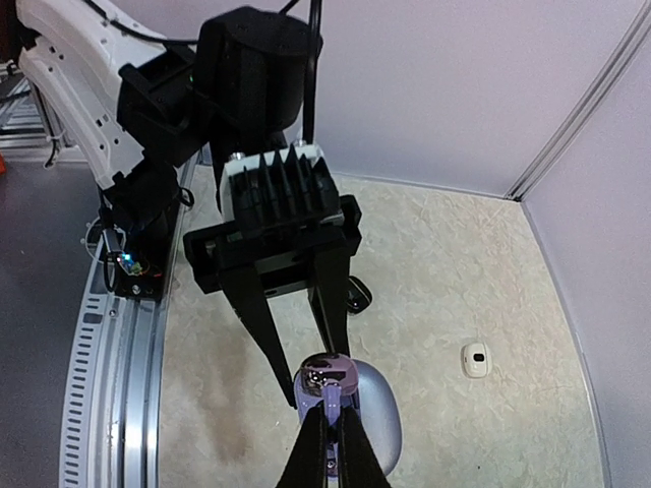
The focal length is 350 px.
Using depth, how far is pixel (400, 322) from pixel (255, 178)? Answer in a sentence.
That's roughly 425 millimetres.
Give the depth of pixel (611, 355) relative to the camera. Answer in a sentence.
That's 472 millimetres.
Estimate depth: pixel (463, 111). Answer in a sentence.
Its depth is about 576 millimetres.
How far apart, point to point, are pixel (439, 131) and pixel (104, 407)? Tell me briefly.
Roughly 696 millimetres in a straight line.
What is the distance between the camera and pixel (400, 322)? Tell me briefly.
Depth: 488 millimetres.
Roughly how far is pixel (463, 111) from pixel (507, 355) in the actual scene? Tell me briefly.
About 436 millimetres.
What distance is pixel (104, 407) from the camera at? Answer in a sentence.
The depth is 325 millimetres.
What's the depth to pixel (255, 178)? Tell me briefly.
Around 106 millimetres.
